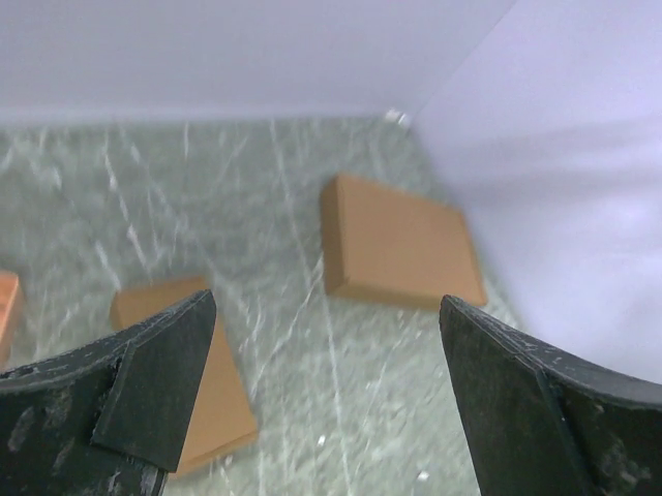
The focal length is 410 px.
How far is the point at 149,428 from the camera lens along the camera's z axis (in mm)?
98

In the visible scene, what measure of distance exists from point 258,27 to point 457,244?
0.444 meters

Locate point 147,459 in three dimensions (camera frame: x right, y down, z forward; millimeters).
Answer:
(-45, 51, 98)

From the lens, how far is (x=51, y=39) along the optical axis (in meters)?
0.423

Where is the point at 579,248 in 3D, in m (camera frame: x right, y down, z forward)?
(0.440, -0.004, 0.707)

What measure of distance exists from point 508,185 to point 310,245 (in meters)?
0.430

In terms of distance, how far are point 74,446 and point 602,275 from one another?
80.1 centimetres

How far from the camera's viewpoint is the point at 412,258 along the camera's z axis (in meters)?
0.608

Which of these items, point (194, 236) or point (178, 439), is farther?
point (194, 236)

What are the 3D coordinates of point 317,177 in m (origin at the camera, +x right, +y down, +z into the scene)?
(-0.022, -0.124, 0.684)

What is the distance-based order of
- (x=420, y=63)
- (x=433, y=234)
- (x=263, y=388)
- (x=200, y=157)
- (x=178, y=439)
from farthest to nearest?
1. (x=420, y=63)
2. (x=433, y=234)
3. (x=200, y=157)
4. (x=263, y=388)
5. (x=178, y=439)

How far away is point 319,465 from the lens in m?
0.464

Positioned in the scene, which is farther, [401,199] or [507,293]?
[507,293]

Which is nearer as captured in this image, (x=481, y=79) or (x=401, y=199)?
(x=401, y=199)

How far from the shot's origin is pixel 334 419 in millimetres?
500

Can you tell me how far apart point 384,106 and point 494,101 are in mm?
216

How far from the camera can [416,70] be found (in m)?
0.775

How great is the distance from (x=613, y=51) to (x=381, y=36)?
1.157 feet

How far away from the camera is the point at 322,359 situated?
20.87 inches

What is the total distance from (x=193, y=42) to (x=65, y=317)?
0.358 metres

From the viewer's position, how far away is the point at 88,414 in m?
0.074

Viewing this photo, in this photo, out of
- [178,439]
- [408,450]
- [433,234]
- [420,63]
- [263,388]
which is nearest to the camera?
[178,439]

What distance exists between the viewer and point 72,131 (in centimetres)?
51.4
